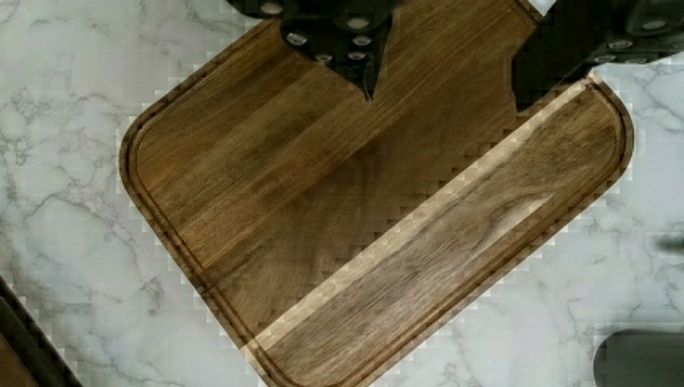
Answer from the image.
Please report the distance between the lens and the spot at pixel (583, 362). (in millimeters)
Approximately 426 mm.
For the log: distance between the spot at pixel (176, 133) and the spot at pixel (70, 137)? (in millimeters)
105 mm or so.
Depth estimate for the spot at pixel (483, 321), please. (in millimeters)
The camera is 432 mm from the spot at pixel (483, 321).
Depth to the spot at pixel (426, 171), please. (in millimeters)
440 mm or so.
